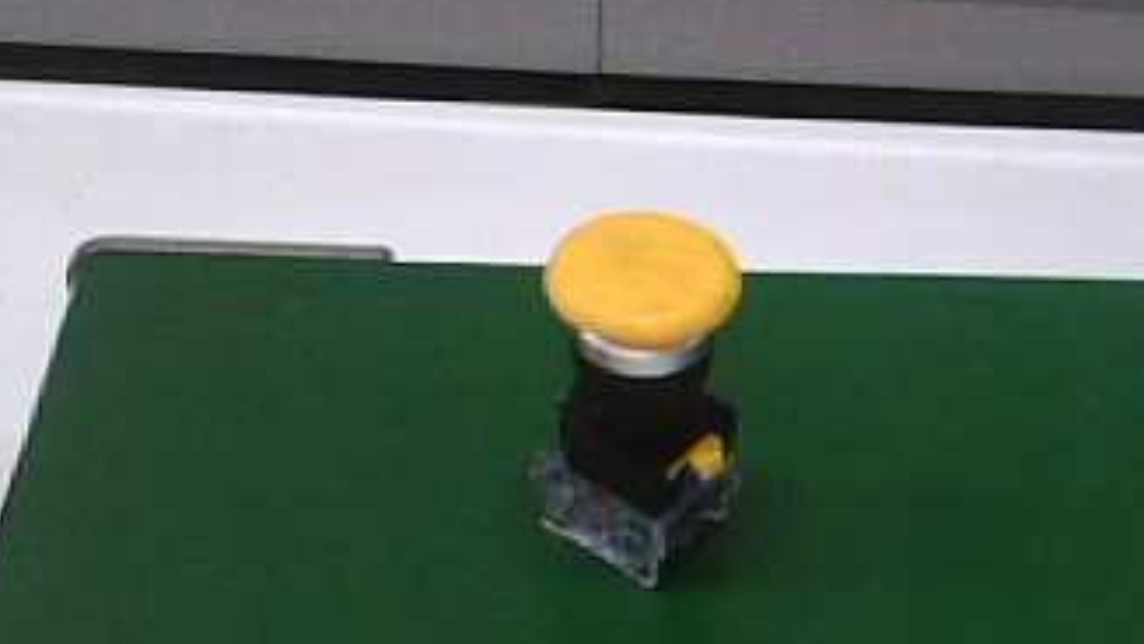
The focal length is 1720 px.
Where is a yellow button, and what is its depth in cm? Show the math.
Pixel: (641, 278)
Opposite edges: (547, 281), (739, 281)
Span in the image = 739 - 547 = 192 px
True span ≈ 3.9 cm
Distance = focal length * true span / span in the image = 1720 * 3.9 / 192 = 34.9 cm
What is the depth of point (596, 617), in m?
0.371
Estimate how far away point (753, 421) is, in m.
0.417
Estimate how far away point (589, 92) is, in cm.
61.8
